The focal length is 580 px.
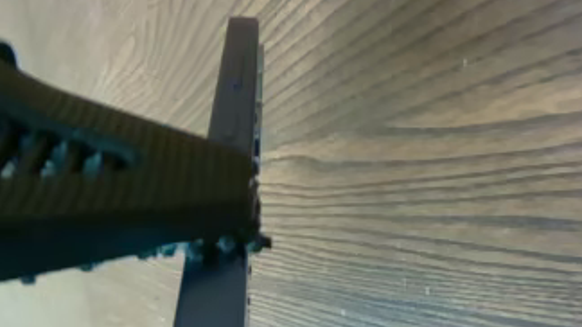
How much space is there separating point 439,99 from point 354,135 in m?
0.052

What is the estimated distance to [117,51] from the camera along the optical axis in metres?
0.521

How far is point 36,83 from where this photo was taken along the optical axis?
3.36 inches

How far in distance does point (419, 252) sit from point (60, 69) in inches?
25.00

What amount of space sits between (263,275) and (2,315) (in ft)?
2.137

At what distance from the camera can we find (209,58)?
1.189ft

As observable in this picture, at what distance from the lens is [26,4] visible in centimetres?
88.1

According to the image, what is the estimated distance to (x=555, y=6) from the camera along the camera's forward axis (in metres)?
0.169

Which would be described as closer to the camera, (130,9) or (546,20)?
(546,20)

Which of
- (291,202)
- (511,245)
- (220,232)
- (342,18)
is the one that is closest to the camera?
(220,232)

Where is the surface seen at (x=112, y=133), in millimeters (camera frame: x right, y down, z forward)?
(-24, -4, 79)

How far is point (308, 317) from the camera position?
31.2cm

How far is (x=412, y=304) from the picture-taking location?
238 mm

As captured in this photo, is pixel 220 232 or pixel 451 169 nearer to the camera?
pixel 220 232

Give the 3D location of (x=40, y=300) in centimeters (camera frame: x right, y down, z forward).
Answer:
(-38.0, 20.8, 85.4)

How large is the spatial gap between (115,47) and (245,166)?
1.574ft

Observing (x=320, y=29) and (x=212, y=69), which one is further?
(x=212, y=69)

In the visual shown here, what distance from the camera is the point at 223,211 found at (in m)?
0.073

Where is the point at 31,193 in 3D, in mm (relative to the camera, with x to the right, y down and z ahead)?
(-29, 3, 64)

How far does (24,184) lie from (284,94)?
0.236 m

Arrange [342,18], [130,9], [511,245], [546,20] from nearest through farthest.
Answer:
[546,20]
[511,245]
[342,18]
[130,9]

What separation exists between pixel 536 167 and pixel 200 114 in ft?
0.826

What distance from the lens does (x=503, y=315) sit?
0.199 m
